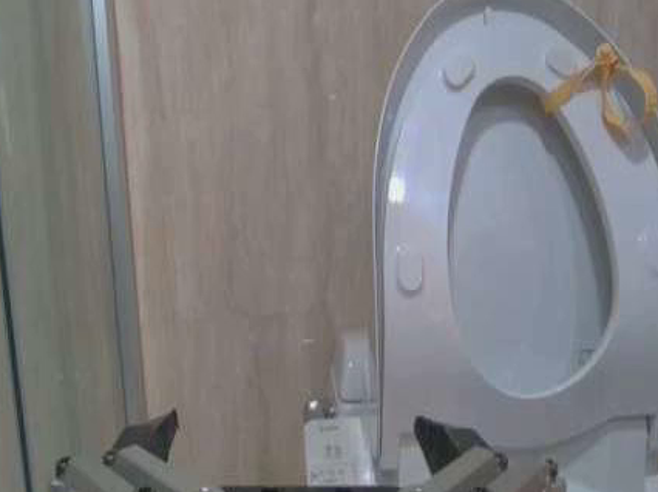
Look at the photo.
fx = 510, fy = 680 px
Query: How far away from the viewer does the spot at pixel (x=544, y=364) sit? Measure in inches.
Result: about 27.3in
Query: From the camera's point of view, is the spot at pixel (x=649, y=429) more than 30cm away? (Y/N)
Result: Y
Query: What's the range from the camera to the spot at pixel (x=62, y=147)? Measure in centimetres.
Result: about 73.9cm
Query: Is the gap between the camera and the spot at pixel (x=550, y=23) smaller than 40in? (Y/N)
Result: Y
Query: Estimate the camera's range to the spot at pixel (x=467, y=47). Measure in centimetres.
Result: about 68.5cm
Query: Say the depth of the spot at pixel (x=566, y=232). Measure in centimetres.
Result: about 71.1cm
